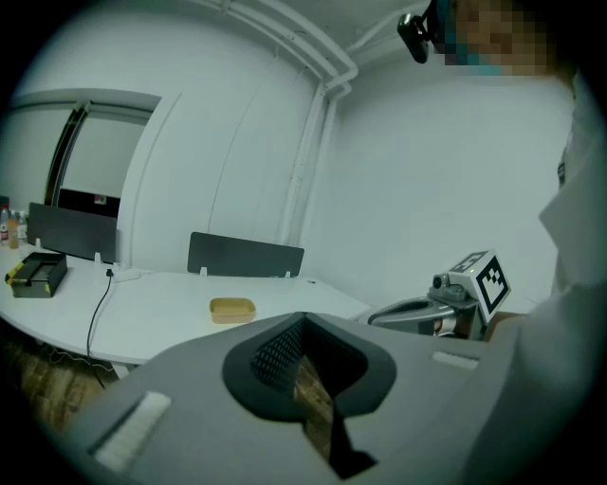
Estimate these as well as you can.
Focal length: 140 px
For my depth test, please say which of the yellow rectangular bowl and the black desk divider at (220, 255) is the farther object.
The farther one is the black desk divider.
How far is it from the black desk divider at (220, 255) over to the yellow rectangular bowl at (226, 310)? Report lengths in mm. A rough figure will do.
It comes to 373 millimeters.
